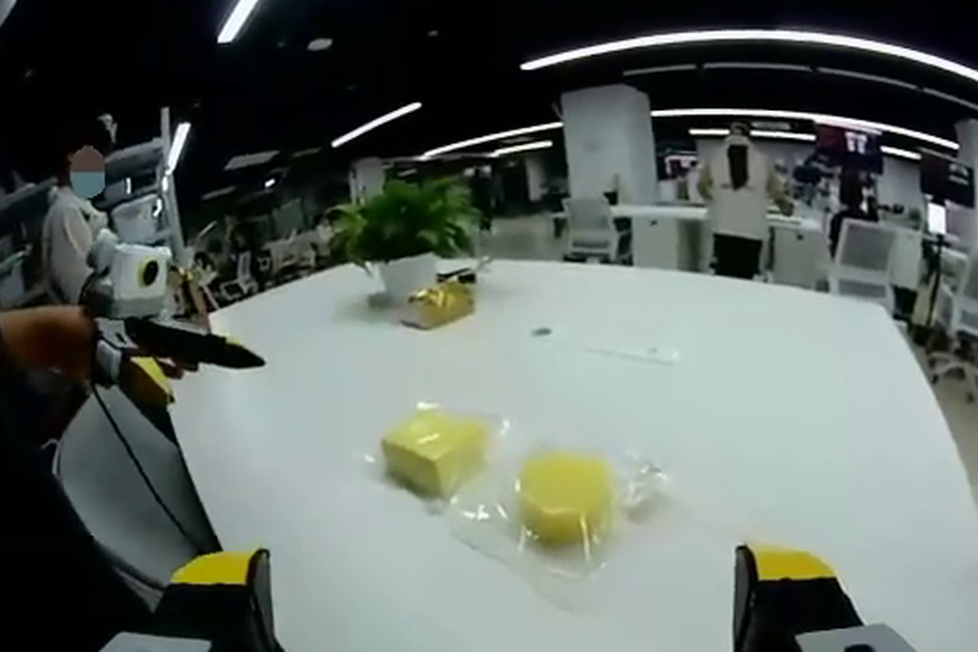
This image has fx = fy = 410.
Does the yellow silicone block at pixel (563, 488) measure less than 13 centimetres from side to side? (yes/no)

Yes.

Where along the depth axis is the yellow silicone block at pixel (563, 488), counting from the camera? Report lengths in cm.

The yellow silicone block at pixel (563, 488) sits about 31.6 centimetres away.

